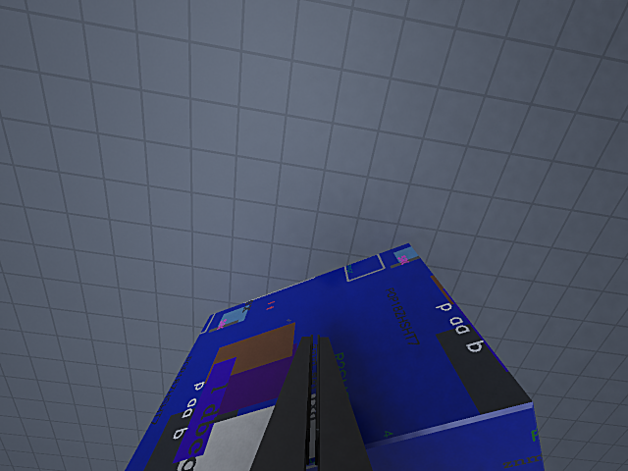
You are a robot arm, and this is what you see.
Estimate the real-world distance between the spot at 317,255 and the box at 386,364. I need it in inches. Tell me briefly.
About 3.1 inches, straight-line.
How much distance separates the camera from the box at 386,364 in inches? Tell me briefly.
3.7 inches, roughly.
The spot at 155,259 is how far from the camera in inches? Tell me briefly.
About 6.5 inches from the camera.
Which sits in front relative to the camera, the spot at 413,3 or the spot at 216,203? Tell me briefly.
The spot at 413,3 is closer.
